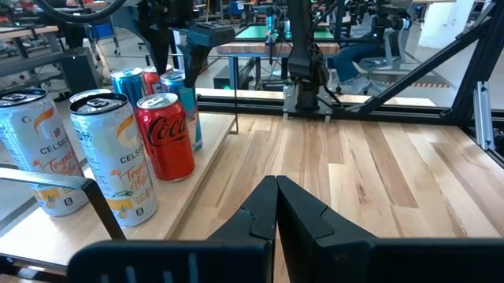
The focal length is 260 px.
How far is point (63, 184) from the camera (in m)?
0.182
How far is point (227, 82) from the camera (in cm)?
214.8
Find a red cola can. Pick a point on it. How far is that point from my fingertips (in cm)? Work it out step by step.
Where the fingertips would meet: pixel (277, 188), depth ≈ 11.0 cm
Red cola can: pixel (160, 111), depth ≈ 32.9 cm
Forward = object depth - fingertip depth = 32.9 - 11.0 = 21.9 cm
Right of the fingertips ≈ -13.1 cm
Down from the fingertips ≈ -6.1 cm
Distance = √(forward² + right² + down²) = √(21.9² + (-13.1)² + (-6.1)²) = 26.2 cm
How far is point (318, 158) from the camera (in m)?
0.512
